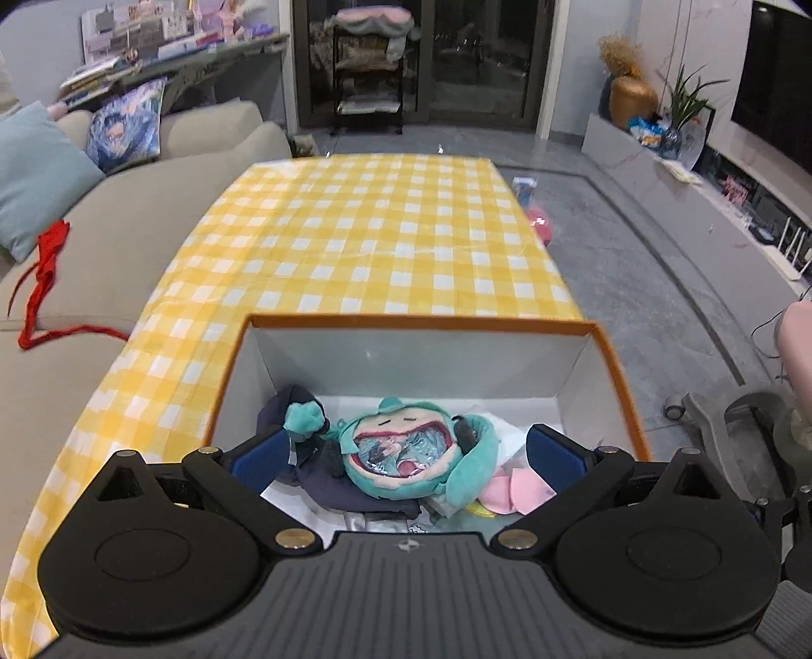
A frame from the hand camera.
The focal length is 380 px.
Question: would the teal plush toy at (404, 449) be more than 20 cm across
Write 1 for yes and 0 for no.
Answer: 0

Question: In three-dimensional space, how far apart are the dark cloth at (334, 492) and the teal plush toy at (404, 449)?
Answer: About 6.4 cm

